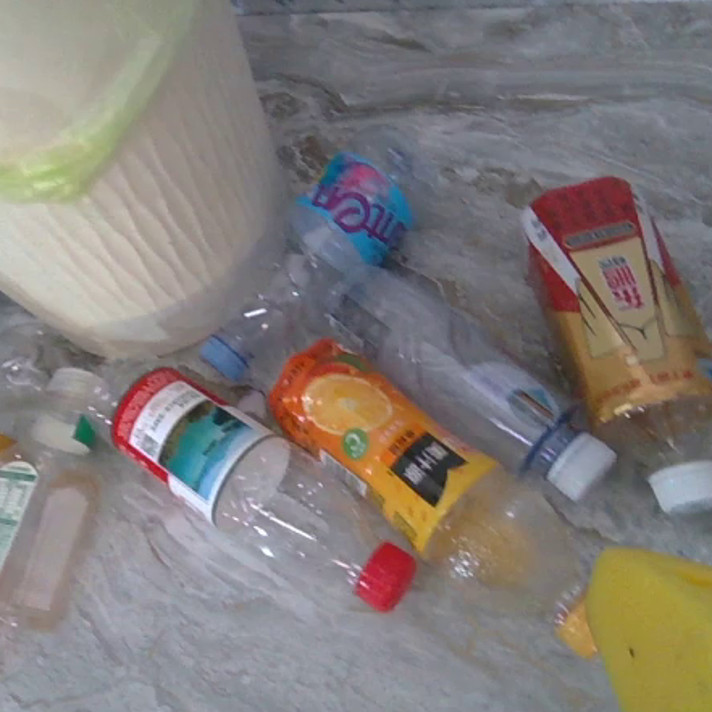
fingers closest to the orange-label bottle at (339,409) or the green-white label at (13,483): the orange-label bottle
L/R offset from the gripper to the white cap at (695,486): right 192 mm
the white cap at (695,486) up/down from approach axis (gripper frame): down 107 mm
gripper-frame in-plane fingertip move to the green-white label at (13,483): left 156 mm and down 164 mm
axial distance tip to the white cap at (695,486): 160 mm
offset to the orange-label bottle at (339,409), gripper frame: right 36 mm, down 103 mm and forward 223 mm
